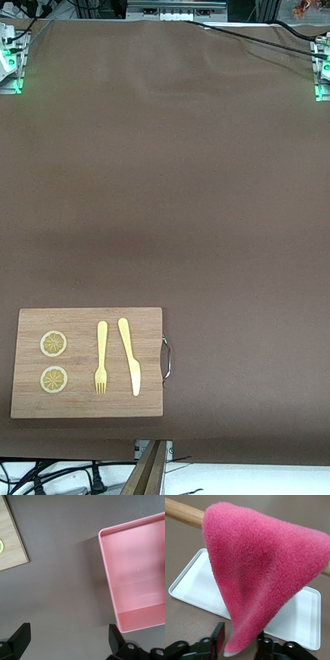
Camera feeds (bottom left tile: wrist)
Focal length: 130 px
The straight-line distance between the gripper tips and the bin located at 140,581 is 0.39 m.
